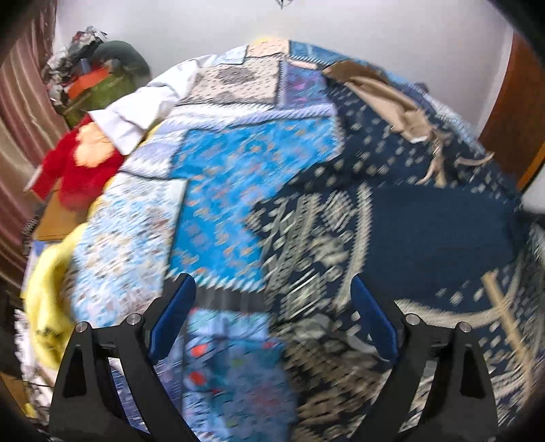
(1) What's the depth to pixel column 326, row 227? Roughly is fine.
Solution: 23 cm.
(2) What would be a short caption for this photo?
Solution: Robot gripper above clothing on a bed
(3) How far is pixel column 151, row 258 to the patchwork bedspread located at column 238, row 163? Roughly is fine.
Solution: That's roughly 19 cm.
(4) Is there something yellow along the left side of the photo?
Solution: Yes, there is.
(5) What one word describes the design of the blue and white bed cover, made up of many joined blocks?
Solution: Patchwork
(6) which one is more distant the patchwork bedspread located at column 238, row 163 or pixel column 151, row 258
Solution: That would be the patchwork bedspread located at column 238, row 163.
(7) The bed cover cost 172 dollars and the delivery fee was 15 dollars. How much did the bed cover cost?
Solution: The bed cover cost 172 dollars.
